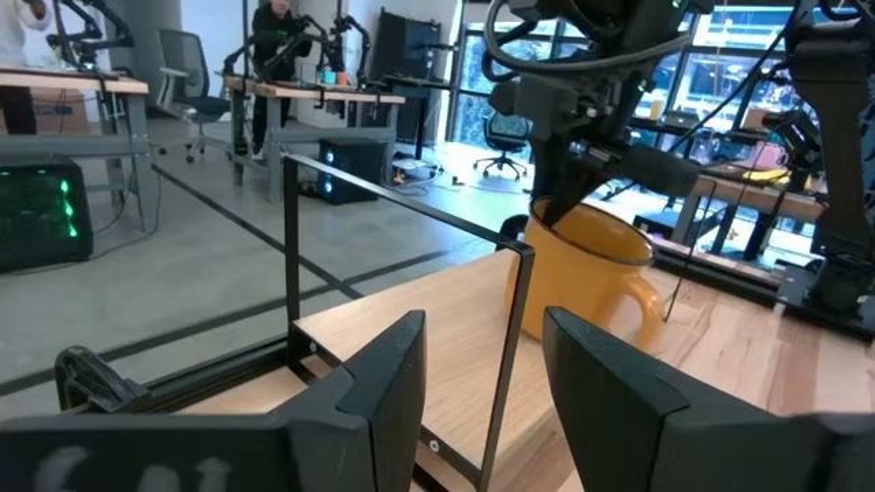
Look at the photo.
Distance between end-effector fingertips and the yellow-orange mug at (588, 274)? Something like 9.9 in.
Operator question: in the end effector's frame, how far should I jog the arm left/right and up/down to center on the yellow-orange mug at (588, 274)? You'd move 4.0 in to the right and 3.1 in down.
